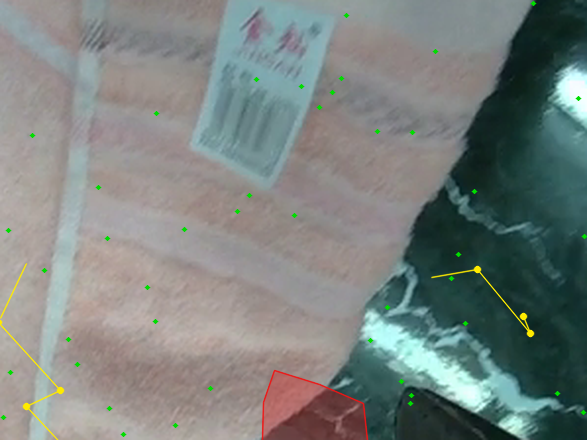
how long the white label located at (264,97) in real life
45mm.
